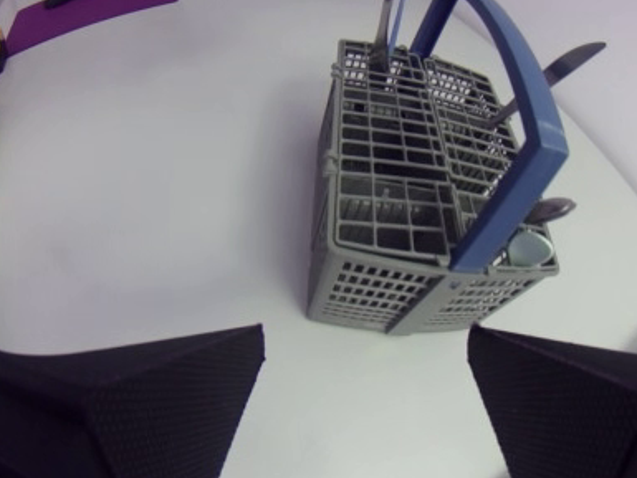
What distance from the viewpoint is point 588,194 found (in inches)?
17.27

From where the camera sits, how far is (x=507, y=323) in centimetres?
31.1

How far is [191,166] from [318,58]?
25.5 cm

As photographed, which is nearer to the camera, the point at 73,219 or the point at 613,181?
the point at 73,219

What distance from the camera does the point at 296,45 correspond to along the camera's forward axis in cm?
49.5

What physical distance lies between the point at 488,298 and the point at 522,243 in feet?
0.164

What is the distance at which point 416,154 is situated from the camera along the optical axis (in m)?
0.231

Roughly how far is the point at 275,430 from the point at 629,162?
67.4 cm

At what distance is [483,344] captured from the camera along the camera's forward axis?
3.53 inches

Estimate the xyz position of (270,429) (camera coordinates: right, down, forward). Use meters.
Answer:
(-0.037, 0.133, 0.241)

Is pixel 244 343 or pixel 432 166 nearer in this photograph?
pixel 244 343

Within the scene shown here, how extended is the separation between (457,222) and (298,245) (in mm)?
154

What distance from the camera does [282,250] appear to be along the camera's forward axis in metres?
0.318

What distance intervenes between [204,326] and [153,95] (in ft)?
0.954

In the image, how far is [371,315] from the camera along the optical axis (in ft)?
0.853

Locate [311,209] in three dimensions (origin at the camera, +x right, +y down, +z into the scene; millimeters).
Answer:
(-6, -27, 345)

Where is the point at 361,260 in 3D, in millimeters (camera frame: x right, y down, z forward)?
(22, 11, 190)

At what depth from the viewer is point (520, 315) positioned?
31.8 cm

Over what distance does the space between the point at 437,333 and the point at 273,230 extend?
0.540 feet

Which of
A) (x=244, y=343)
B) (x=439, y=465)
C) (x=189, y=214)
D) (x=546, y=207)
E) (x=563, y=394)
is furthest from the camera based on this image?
(x=189, y=214)

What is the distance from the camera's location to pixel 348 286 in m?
0.223

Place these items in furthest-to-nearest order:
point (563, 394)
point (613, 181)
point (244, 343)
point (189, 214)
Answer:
point (613, 181)
point (189, 214)
point (244, 343)
point (563, 394)

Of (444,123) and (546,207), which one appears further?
(444,123)
